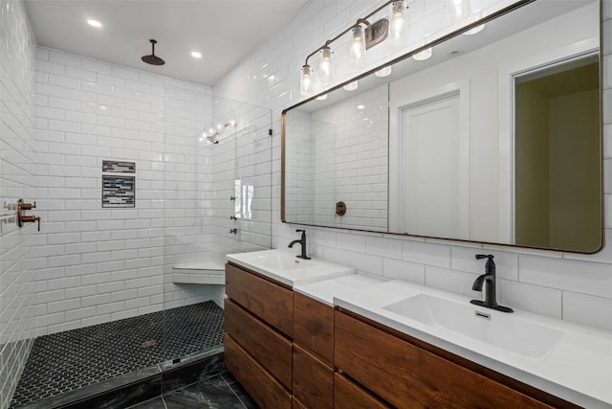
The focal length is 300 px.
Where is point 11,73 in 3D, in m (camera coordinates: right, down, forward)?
(-1.81, -0.81, 1.82)

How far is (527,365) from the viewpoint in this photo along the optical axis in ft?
2.34

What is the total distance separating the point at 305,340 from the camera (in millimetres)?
1366

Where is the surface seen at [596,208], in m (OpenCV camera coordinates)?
(0.92, 0.01, 0.94)

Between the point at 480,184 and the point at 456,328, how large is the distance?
578 mm

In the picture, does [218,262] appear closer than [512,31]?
No

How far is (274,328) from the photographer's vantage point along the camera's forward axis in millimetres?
1606

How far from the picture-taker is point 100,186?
3.02 metres

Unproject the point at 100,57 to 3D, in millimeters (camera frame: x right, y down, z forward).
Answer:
(-2052, -1464, 2955)

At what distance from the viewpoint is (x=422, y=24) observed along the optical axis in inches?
56.8

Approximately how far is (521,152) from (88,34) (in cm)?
329

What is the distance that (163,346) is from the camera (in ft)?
8.07

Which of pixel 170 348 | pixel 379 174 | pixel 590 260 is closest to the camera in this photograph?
pixel 590 260

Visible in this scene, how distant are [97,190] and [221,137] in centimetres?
138

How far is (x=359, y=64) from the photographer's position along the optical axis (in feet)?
5.71

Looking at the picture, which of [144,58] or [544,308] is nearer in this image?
[544,308]

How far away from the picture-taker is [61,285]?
2830 millimetres

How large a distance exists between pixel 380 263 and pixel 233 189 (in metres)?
1.72

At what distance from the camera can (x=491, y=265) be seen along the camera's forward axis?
1.10m

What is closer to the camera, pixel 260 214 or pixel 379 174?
pixel 379 174

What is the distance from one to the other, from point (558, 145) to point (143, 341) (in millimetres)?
3075

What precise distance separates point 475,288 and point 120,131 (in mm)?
3461

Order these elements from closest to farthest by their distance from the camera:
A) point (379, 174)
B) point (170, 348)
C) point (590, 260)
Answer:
point (590, 260), point (379, 174), point (170, 348)
